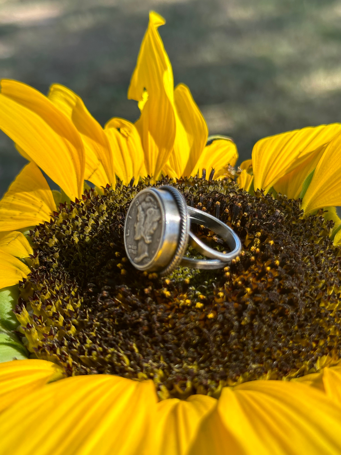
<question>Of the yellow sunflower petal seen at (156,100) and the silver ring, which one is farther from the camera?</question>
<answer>The yellow sunflower petal is deeper.</answer>
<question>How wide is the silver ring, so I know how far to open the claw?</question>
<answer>That'd be about 18 millimetres.</answer>
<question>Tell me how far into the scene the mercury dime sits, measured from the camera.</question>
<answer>Roughly 158 millimetres.</answer>
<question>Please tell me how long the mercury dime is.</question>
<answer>Roughly 18 millimetres.</answer>
